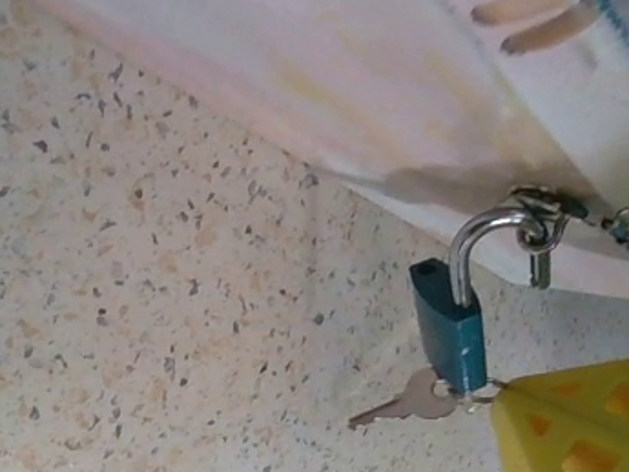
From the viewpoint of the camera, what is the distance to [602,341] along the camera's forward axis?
0.362 meters

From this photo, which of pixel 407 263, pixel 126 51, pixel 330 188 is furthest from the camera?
pixel 407 263

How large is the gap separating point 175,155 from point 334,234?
0.057 m

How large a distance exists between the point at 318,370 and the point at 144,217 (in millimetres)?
72

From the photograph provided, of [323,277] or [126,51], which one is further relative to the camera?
[323,277]

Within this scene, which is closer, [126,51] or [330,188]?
[126,51]

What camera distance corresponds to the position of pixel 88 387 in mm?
135

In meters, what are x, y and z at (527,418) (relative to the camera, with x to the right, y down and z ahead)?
(0.051, 0.044, 0.174)

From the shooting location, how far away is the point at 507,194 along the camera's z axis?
0.507 feet

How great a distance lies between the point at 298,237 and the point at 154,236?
0.150ft

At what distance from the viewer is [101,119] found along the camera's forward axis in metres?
0.133

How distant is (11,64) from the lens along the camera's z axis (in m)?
0.119

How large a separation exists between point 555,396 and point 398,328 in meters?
0.056

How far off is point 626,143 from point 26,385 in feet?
0.358

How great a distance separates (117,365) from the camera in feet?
0.461

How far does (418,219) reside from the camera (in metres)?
0.202

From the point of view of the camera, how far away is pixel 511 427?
0.575ft

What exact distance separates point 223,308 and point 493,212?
6.2cm

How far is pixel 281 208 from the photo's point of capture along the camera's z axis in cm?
17.5

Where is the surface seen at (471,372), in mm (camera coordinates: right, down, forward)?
(37, 33, 172)

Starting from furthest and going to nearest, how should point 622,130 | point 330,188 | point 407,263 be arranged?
point 407,263, point 330,188, point 622,130

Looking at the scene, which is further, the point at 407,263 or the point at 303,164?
the point at 407,263

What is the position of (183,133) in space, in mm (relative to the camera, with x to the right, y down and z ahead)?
(-28, -21, 149)
